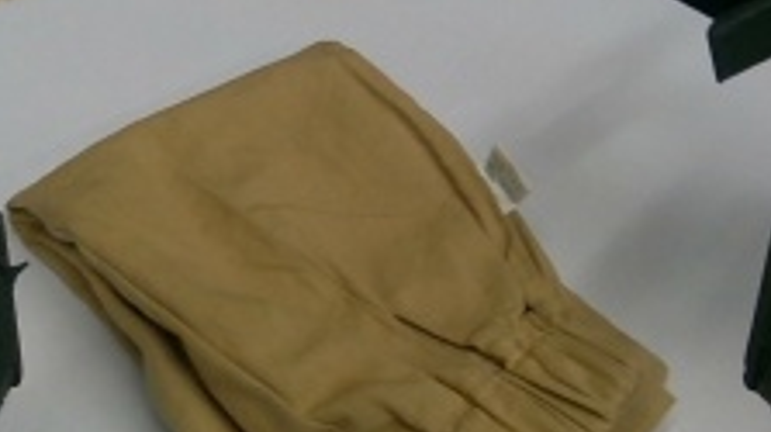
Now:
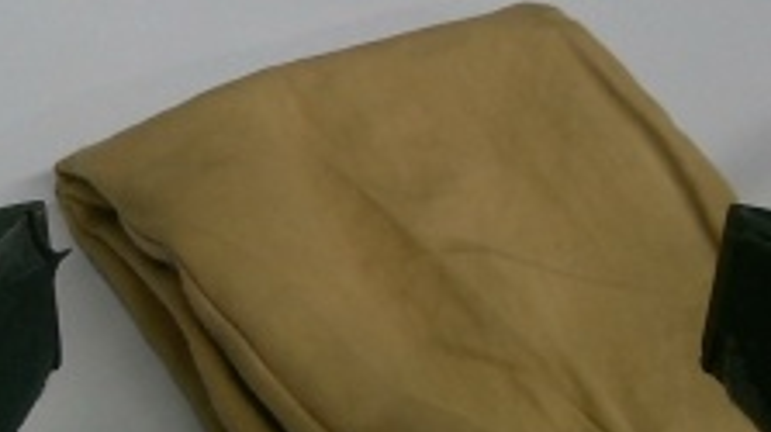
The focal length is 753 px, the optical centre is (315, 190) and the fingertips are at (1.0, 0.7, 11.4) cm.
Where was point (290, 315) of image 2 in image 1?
[143, 255]
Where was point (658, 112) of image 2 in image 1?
[406, 99]
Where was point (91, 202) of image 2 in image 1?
[29, 221]
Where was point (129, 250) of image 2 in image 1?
[51, 241]
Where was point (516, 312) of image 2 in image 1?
[296, 239]
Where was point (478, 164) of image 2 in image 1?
[280, 155]
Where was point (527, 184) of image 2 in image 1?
[317, 162]
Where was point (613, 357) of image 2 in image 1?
[370, 257]
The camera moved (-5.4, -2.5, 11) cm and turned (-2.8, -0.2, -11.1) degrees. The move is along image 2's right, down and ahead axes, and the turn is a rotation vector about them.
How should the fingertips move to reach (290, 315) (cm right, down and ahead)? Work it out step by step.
Match in image 1: (143, 255)
Lens distortion: small
Corrected for the turn = (143, 255) rotated by (2.8, 0.2, 11.1) degrees = (140, 184)
Disparity in x = 140 - 290 = -150 px
Pixels from centre = 140 - 315 = -175 px
Depth = (focal length * move right - pixels from centre * move ahead) / disparity = (753 * (-5.4) - (-175) * 11) / (-150) = (-4066.2 - (-1925)) / (-150) = -2141.2 / (-150) = 14.3 cm
Right of the camera = (x - centre x) * depth / focal length = (290 - 315) * 14.3 / 753 = -0.5 cm
Down from the camera = (y - centre y) * depth / focal length = (315 - 190) * 14.3 / 753 = 2.4 cm
From the fingertips = (right, down, depth) - fingertips = (-0.5, 2.4, 14.3) - (1.0, 0.7, 11.4) = (-1.5, 1.7, 2.9) cm
Between the fingers? no
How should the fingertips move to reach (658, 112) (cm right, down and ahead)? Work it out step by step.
Match in image 1: (406, 99)
Lens distortion: small
Corrected for the turn = (406, 99) rotated by (2.8, 0.2, 11.1) degrees = (429, 81)
Disparity in x = 429 - 658 = -229 px
Pixels from centre = 429 - 315 = 114 px
Depth = (focal length * move right - pixels from centre * move ahead) / disparity = (753 * (-5.4) - 114 * 11) / (-229) = (-4066.2 - 1254) / (-229) = -5320.2 / (-229) = 23.2 cm
Right of the camera = (x - centre x) * depth / focal length = (658 - 315) * 23.2 / 753 = 10.6 cm
Down from the camera = (y - centre y) * depth / focal length = (112 - 190) * 23.2 / 753 = -2.4 cm
From the fingertips = (right, down, depth) - fingertips = (10.6, -2.4, 23.2) - (1.0, 0.7, 11.4) = (9.6, -3.1, 11.8) cm
Between the fingers? no
